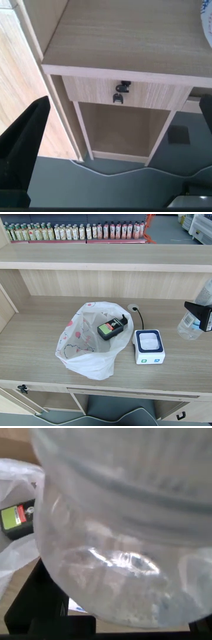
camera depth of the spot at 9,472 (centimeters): 37.9
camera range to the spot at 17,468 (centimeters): 37.1
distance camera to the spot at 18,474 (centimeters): 39.3
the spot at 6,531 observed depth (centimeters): 37.6
